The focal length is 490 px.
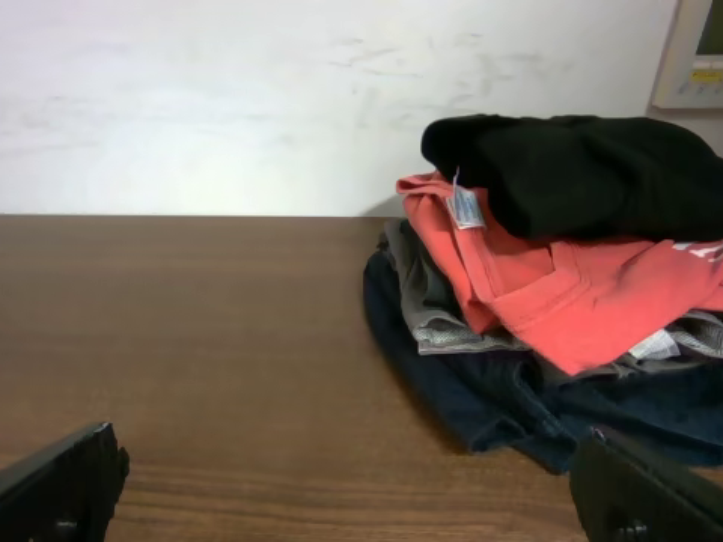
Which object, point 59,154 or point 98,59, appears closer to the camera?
point 98,59

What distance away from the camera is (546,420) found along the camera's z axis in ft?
0.957

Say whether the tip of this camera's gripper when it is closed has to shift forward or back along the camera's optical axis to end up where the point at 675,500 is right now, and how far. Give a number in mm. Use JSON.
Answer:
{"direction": "back", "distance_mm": 26}

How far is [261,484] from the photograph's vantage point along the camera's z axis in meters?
0.282

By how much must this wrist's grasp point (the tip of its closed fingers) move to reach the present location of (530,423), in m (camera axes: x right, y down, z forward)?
(0.106, 0.058, 0.204)

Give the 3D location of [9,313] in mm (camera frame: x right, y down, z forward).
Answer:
(-318, 39, 429)

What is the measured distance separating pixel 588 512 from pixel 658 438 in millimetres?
262

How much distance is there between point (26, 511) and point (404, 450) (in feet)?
0.858

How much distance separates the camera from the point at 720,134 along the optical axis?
1.907ft

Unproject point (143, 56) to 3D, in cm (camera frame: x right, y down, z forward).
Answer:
(-24.4, -24.1, 53.7)

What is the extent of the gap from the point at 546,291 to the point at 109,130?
53.2 centimetres

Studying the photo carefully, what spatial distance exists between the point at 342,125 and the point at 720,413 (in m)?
0.446

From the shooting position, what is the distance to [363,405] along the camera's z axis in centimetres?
33.8

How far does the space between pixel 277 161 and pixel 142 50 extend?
19.1 cm

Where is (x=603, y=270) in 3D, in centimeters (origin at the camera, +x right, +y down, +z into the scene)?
(16.0, 0.0, 32.8)

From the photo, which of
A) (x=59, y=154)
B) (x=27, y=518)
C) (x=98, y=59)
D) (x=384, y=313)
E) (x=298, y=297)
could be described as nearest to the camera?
(x=27, y=518)

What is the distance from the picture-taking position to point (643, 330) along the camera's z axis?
11.44 inches

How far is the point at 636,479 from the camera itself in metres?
0.077

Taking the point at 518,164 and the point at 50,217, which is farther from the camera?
the point at 50,217

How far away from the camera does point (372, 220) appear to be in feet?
2.027

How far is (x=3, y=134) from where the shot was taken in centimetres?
57.9

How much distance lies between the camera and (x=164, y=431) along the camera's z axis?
1.031 feet

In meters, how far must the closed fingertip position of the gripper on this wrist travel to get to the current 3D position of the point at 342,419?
0.242

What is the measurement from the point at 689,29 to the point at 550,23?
0.470 ft

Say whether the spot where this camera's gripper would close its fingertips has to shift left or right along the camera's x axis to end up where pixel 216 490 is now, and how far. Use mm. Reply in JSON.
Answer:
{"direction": "left", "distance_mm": 81}

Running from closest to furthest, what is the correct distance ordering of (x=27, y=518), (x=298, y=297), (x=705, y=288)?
1. (x=27, y=518)
2. (x=705, y=288)
3. (x=298, y=297)

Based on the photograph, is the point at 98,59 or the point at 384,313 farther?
the point at 98,59
